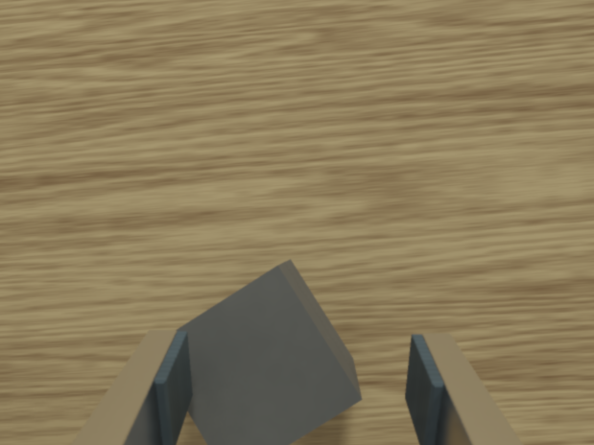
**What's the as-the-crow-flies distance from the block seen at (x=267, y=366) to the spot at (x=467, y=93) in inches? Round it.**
4 in

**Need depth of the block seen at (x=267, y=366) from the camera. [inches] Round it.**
4 in

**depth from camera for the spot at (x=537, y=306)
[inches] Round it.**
5 in

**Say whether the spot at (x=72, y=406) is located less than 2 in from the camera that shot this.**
no

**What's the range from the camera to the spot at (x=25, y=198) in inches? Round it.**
6 in

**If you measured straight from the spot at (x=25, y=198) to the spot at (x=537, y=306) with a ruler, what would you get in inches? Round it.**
7 in

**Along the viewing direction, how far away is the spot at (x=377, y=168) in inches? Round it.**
6 in

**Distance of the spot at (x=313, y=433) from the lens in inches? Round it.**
6 in

